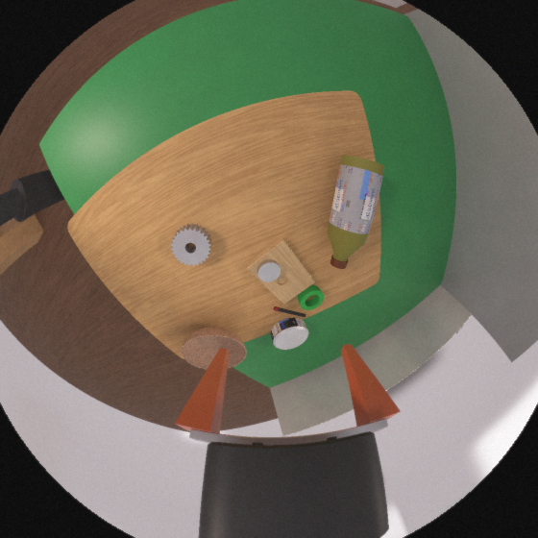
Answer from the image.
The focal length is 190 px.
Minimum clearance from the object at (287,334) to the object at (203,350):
6.4cm
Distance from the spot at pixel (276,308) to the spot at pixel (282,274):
8.7cm
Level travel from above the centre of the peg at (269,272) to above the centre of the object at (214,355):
21.0cm
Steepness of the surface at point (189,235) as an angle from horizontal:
1 deg
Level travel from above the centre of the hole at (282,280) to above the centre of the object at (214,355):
20.6cm
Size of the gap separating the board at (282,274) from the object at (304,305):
0.6cm
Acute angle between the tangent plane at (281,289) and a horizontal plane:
1 deg
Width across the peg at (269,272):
3.7cm
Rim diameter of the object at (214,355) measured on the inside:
13.4cm
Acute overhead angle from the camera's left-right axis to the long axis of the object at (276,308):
29 deg
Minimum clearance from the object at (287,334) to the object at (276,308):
0.7cm
